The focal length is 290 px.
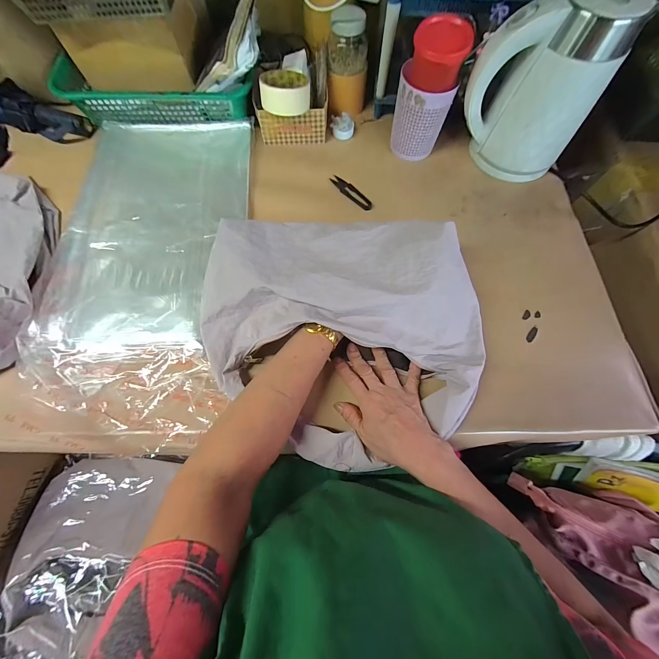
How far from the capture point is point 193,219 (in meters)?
0.472

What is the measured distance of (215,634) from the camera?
16.9 centimetres

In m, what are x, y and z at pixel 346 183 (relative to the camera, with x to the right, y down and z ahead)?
(0.031, -0.264, 0.525)

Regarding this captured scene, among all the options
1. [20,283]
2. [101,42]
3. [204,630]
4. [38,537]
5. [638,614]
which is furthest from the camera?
[38,537]

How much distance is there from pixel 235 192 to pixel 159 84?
26.7 cm

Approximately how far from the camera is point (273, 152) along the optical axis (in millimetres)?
543

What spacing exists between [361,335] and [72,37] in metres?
0.680

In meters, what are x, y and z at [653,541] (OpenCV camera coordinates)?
(0.374, 0.246, 0.335)

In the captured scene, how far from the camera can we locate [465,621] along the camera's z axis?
0.173 meters

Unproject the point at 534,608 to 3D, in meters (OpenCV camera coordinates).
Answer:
(0.131, 0.178, 0.186)

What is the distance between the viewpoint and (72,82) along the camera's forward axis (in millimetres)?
520

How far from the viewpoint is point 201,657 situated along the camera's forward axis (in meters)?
0.156

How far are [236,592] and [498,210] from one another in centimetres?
61.3

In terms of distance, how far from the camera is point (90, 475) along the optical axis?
65.9 centimetres

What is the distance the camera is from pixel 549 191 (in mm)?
516

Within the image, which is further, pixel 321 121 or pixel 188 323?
pixel 321 121

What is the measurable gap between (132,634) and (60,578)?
2.195ft

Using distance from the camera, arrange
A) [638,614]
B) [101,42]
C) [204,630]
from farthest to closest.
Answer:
[101,42]
[638,614]
[204,630]

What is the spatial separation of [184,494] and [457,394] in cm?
29.9

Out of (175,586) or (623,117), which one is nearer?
(175,586)

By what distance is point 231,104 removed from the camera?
520mm

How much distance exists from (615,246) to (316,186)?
2.008 ft

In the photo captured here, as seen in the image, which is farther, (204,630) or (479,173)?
(479,173)
